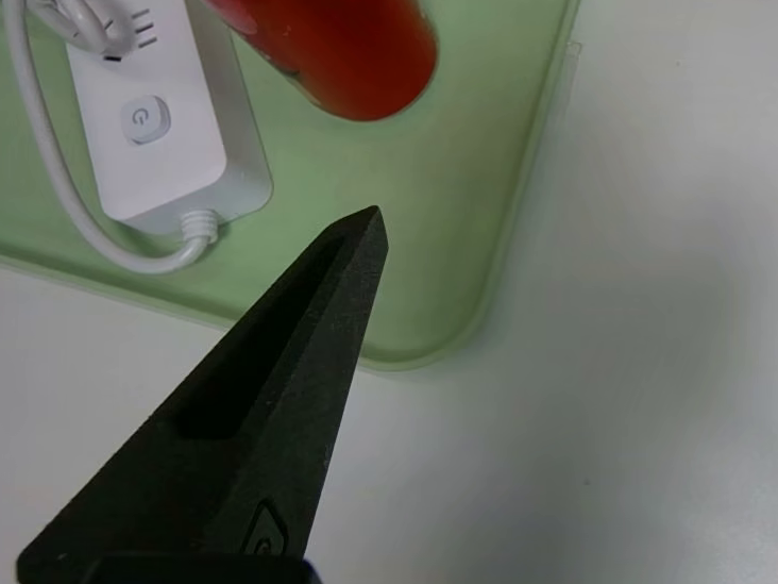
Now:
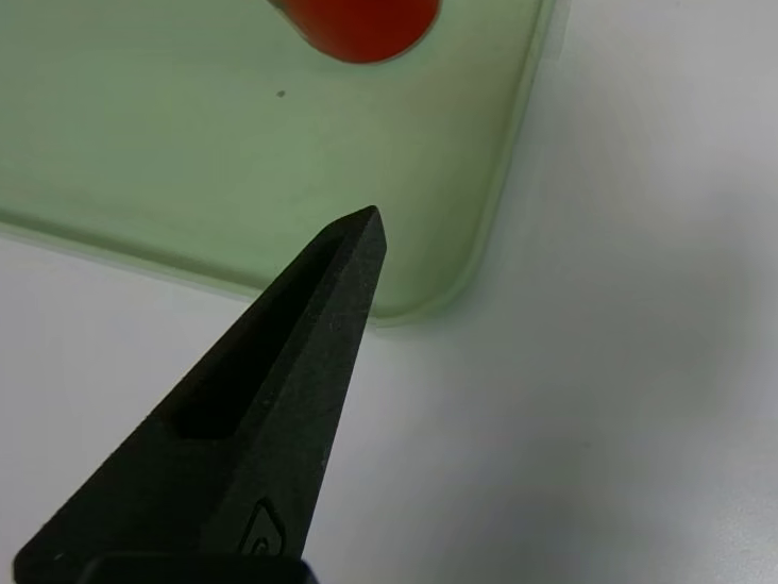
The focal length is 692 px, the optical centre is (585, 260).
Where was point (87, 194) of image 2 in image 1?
[116, 237]
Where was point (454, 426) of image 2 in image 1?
[462, 465]
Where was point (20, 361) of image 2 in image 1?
[49, 397]
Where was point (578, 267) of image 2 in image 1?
[582, 315]
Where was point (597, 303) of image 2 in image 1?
[600, 349]
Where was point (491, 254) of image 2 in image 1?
[499, 301]
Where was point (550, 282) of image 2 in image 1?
[555, 328]
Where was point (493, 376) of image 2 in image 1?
[500, 418]
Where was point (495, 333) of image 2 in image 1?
[503, 377]
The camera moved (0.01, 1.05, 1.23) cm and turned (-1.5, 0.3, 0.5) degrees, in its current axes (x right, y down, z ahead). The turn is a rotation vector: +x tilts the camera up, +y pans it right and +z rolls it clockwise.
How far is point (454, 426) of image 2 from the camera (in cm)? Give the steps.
In image 1: (462, 465)
Lens distortion: small
Corrected for the turn = (462, 465) rotated by (1.5, -0.3, -0.5) degrees = (461, 447)
Parallax in y = 447 - 426 = 21 px
Pixels from centre = 447 - 260 = 187 px
Depth = (focal length × move down - pixels from centre × move ahead) / parallax = (692 × 1.05 - 187 × 1.23) / 21 = (726.6 - 230.01) / 21 = 496.59 / 21 = 23.6 cm
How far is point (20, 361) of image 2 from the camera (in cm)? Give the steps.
In image 1: (49, 397)
Lens distortion: too large to triangulate
Estimated depth ≈ 24.8 cm
